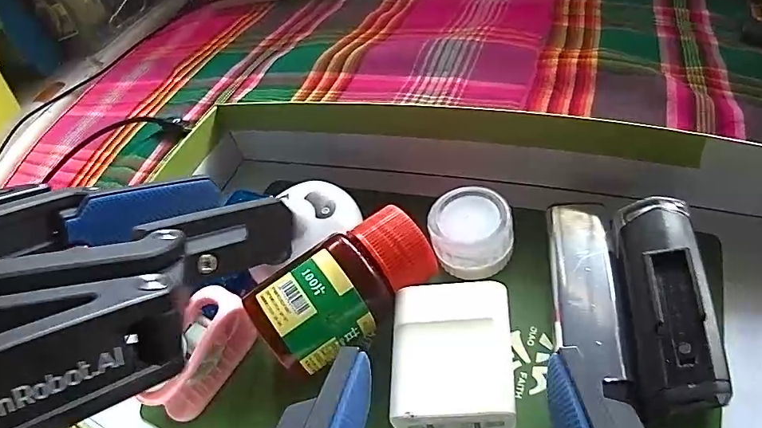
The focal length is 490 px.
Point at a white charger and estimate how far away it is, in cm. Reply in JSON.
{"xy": [450, 355], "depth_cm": 12.8}
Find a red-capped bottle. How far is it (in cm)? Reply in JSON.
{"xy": [330, 298], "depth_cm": 13.4}
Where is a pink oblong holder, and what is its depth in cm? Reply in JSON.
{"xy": [228, 337], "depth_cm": 14.6}
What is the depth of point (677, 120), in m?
0.210
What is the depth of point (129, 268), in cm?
8.7
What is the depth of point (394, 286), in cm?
14.3
